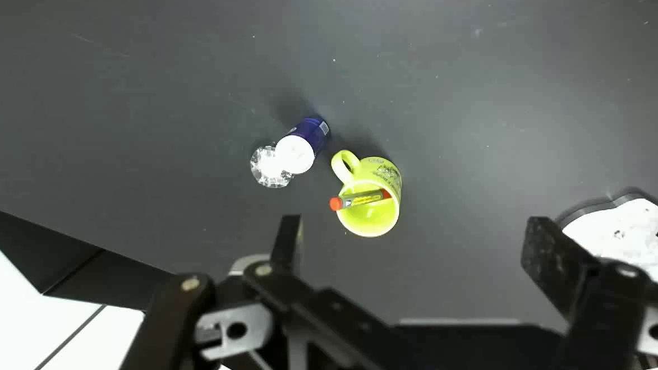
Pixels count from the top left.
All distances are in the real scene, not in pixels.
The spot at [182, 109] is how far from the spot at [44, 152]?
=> 30.0 centimetres
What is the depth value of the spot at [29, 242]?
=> 105.7 centimetres
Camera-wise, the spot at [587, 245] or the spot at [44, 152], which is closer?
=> The spot at [587, 245]
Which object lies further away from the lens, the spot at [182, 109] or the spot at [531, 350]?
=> The spot at [182, 109]
